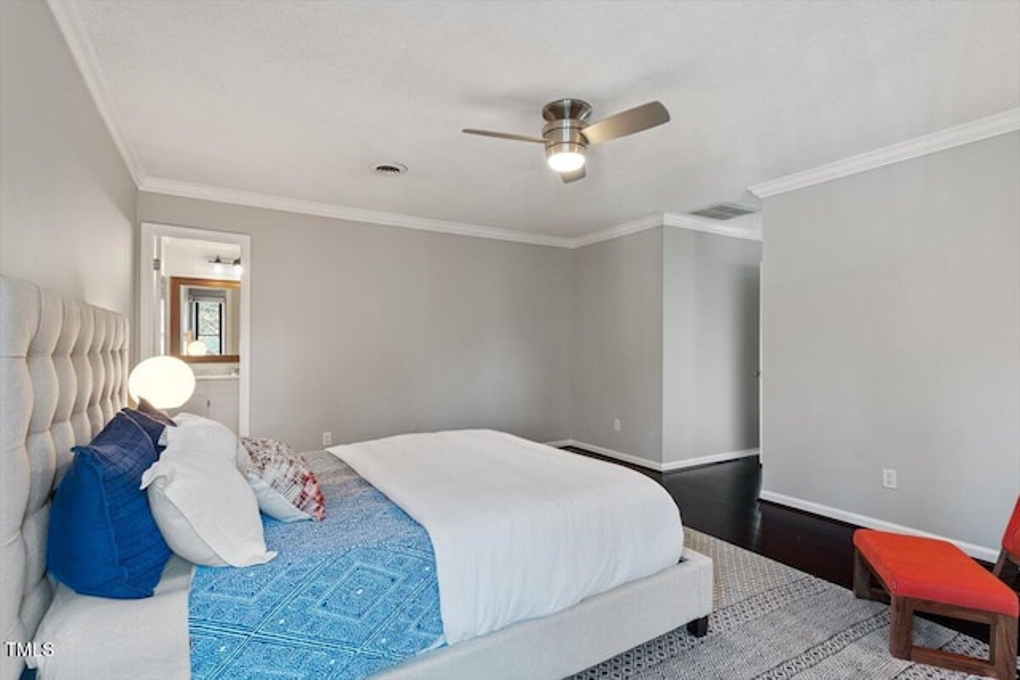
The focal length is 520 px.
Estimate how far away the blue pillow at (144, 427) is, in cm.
197.7
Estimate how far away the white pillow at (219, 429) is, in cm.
175.1
